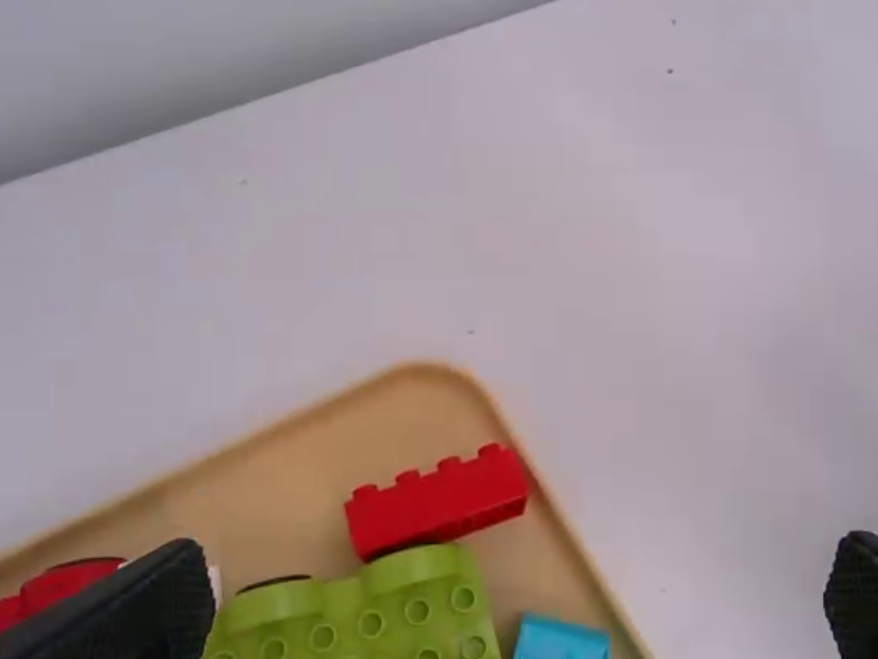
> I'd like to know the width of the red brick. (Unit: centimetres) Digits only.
2.6
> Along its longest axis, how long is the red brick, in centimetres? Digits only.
6.6
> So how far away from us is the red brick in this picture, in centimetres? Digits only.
23.2
